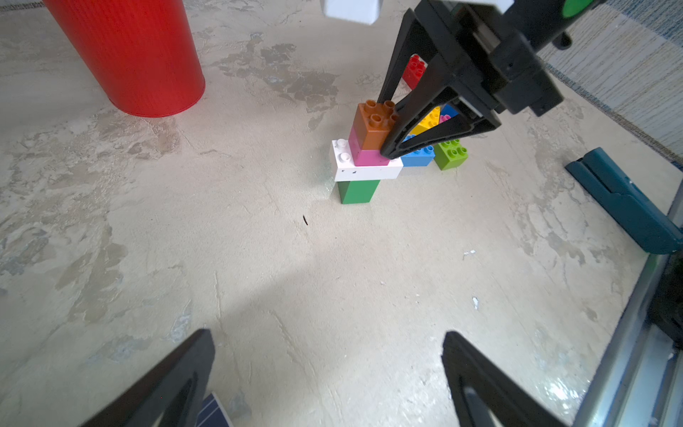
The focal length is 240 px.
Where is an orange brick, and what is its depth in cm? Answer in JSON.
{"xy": [375, 117], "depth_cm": 19.0}
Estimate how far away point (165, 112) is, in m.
0.28
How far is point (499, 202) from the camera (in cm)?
30.6
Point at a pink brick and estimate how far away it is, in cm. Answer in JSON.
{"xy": [366, 157], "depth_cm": 20.7}
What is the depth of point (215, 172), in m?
0.25
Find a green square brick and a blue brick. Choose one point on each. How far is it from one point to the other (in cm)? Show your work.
Green square brick: pixel (356, 191), depth: about 24.5 cm
Blue brick: pixel (421, 157), depth: about 29.3 cm
Difference across the image: about 9.4 cm
Depth difference = 29.3 - 24.5 = 4.8 cm
Straight-line distance = sqrt(difference across the image^2 + depth difference^2) = sqrt(9.4^2 + 4.8^2) = 10.6 cm
